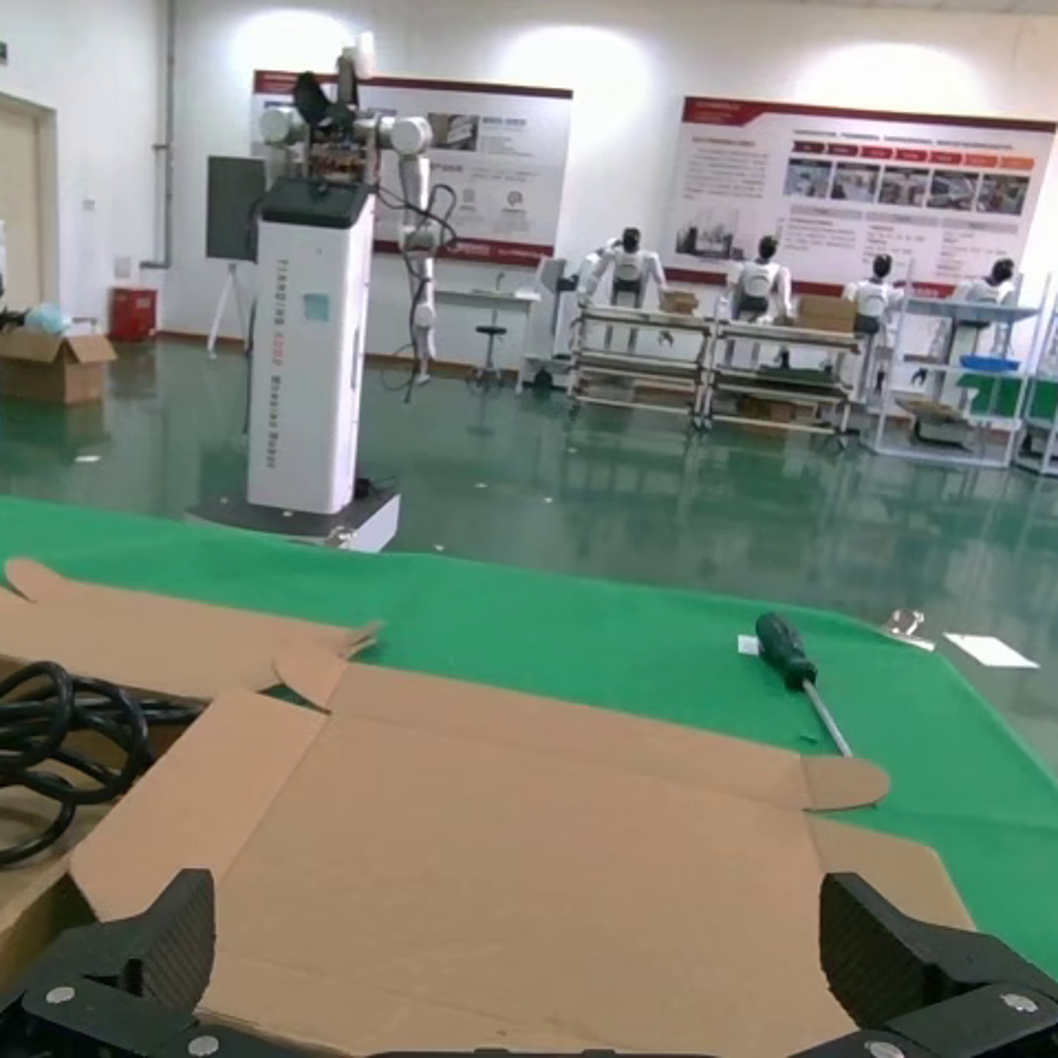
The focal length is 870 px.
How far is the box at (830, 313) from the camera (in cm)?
571.9
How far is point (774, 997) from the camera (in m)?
0.315
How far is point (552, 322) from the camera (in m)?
6.440
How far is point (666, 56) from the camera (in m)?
6.047
